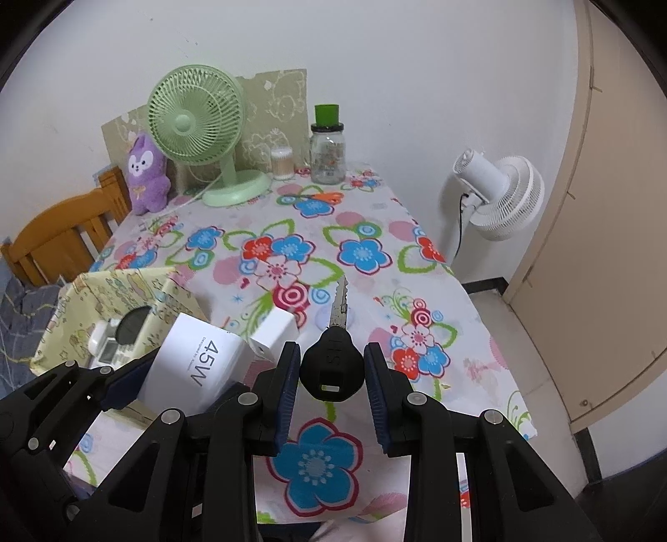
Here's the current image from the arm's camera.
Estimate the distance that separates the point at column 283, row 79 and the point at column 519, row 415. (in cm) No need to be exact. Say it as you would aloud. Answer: Seventy-seven centimetres.
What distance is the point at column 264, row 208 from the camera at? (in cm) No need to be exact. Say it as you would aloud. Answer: Forty-nine centimetres.
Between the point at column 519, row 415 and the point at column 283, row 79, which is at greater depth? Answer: The point at column 283, row 79.
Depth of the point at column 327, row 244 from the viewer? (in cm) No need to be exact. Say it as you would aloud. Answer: Forty centimetres.
